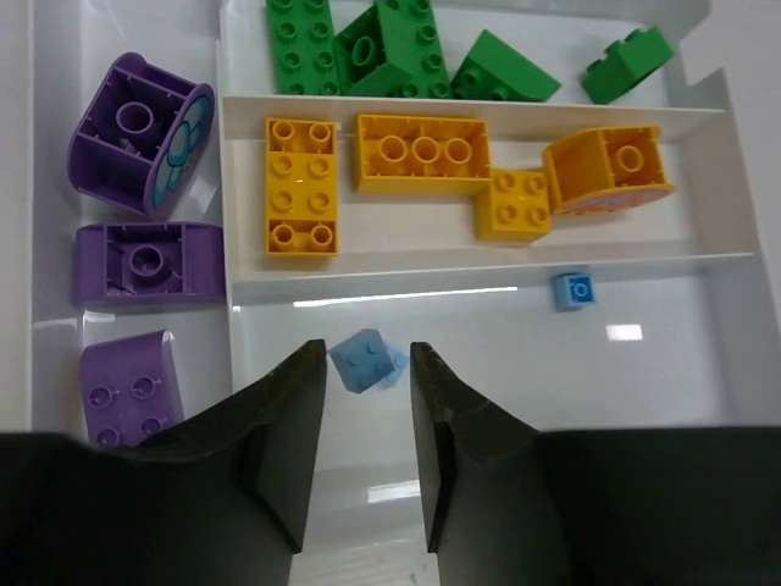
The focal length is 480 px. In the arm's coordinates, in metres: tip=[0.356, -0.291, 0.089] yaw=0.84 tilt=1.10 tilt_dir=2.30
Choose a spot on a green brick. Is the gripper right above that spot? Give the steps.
Green brick: pixel (630, 60)
Where the gripper would land: (347, 366)
Gap right in the picture ≈ 0.141 m
Gap up in the picture ≈ 0.156 m
Picture right, in the arm's axes = (cos(yaw), sin(yaw)) = (cos(0.84), sin(0.84)) = (0.667, 0.745)
Picture up, in the arm's axes = (-sin(yaw), cos(yaw)) = (-0.745, 0.667)
Move = gap right × picture right + gap up × picture up = 0.141 × (0.667, 0.745) + 0.156 × (-0.745, 0.667) = (-0.022, 0.209) m
Target = tip + move = (0.356, -0.291) + (-0.022, 0.209) = (0.334, -0.082) m
Distance to move = √((-0.022)² + 0.209²) = 0.210 m
Lined up (within 0.02 m)? 0.210 ≥ 0.02, so no
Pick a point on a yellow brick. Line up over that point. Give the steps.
Yellow brick: pixel (510, 210)
Where the gripper would land: (347, 366)
Gap right in the picture ≈ 0.076 m
Gap up in the picture ≈ 0.073 m
Picture right, in the arm's axes = (cos(yaw), sin(yaw)) = (cos(0.84), sin(0.84)) = (0.667, 0.745)
Picture up, in the arm's axes = (-sin(yaw), cos(yaw)) = (-0.745, 0.667)
Move = gap right × picture right + gap up × picture up = 0.076 × (0.667, 0.745) + 0.073 × (-0.745, 0.667) = (-0.004, 0.105) m
Target = tip + move = (0.356, -0.291) + (-0.004, 0.105) = (0.352, -0.186) m
Distance to move = √((-0.004)² + 0.105²) = 0.105 m
Lined up to begin with (within 0.02 m)? 0.105 ≥ 0.02, so no
